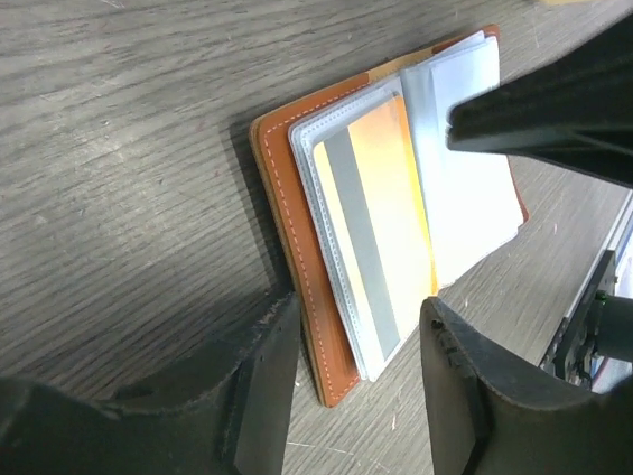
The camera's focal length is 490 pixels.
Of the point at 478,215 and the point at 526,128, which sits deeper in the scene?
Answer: The point at 478,215.
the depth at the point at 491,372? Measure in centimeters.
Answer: 8 centimeters.
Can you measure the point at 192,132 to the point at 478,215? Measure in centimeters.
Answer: 15 centimeters.
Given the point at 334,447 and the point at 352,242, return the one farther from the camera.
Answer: The point at 334,447.
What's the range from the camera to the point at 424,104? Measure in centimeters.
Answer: 18 centimeters.
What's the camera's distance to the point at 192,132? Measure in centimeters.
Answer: 12 centimeters.
